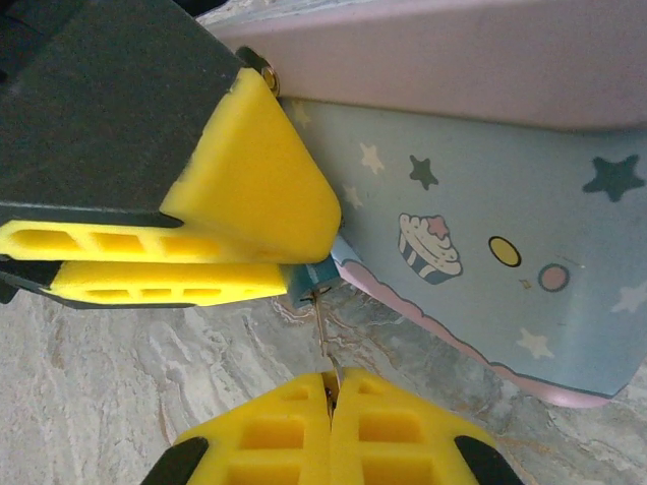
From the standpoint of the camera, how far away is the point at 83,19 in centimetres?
7.0

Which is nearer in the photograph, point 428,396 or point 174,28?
point 174,28

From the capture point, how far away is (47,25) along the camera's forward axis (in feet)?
0.230

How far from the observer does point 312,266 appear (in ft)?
0.307

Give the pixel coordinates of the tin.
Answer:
[487,202]

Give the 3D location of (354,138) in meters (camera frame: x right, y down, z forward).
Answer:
(0.006, -0.021, 0.082)

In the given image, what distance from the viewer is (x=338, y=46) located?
71mm

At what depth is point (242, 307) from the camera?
0.666 feet

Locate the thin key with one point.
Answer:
[321,329]

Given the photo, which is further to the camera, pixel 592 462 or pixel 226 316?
pixel 226 316

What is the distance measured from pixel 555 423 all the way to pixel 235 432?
12.0cm

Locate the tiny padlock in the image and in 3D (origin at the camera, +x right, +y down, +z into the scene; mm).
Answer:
[312, 278], at (-3, 8, 94)

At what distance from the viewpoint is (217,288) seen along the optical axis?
10.3cm

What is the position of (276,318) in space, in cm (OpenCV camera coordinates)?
(-2.3, 3.7, 19.3)

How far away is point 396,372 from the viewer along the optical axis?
161mm

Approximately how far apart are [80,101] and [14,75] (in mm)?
11

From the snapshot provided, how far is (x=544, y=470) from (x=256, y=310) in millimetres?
134

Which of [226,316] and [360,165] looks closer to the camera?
[360,165]

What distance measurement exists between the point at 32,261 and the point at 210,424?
57 mm

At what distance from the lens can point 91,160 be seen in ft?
0.211
